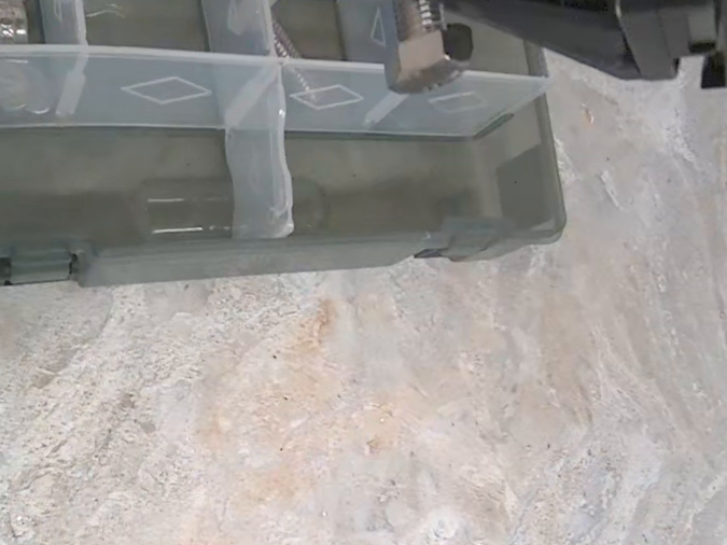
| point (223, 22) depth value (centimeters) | 33 |
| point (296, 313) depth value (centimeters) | 34 |
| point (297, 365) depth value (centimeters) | 33 |
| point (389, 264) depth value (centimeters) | 35 |
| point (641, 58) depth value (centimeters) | 23 |
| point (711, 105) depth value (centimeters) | 55 |
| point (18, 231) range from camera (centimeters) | 28 |
